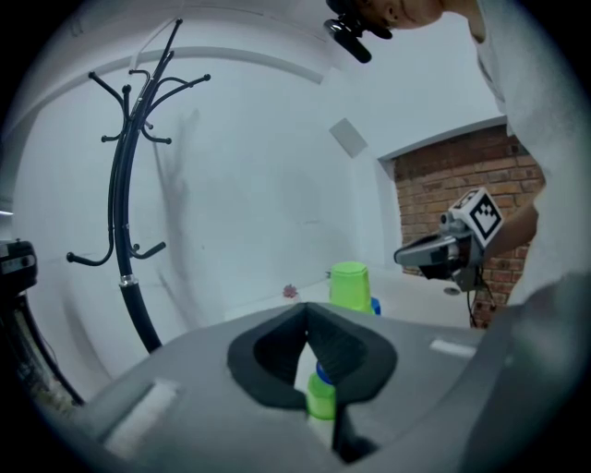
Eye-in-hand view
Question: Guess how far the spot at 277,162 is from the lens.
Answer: 58.2 cm

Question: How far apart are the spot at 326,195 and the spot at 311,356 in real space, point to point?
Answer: 67.0 cm

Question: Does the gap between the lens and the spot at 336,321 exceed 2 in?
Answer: yes

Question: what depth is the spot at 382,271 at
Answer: 67.6 cm

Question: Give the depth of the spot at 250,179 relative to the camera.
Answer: 52.9 cm

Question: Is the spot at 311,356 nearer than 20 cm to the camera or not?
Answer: no

